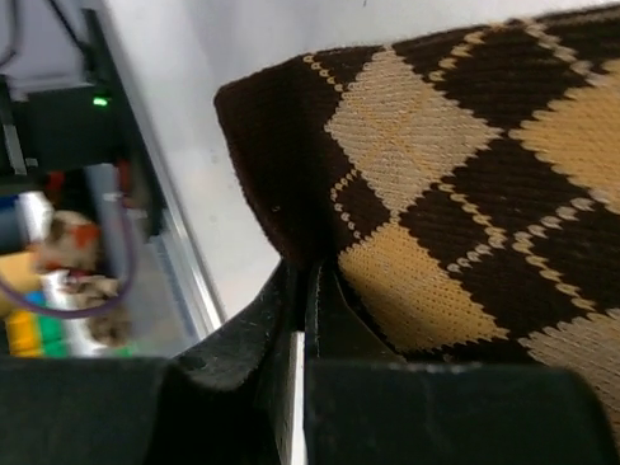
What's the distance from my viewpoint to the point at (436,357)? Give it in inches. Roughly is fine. Estimated at 4 inches.
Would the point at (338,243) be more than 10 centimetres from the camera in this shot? Yes
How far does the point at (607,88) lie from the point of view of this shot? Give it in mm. 66 millimetres or so.
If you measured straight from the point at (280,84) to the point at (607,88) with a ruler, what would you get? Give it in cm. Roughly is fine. Best guess: 8 centimetres.
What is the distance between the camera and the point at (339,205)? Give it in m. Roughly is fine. It's roughly 0.13 metres from the lens.
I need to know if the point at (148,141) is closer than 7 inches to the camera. No
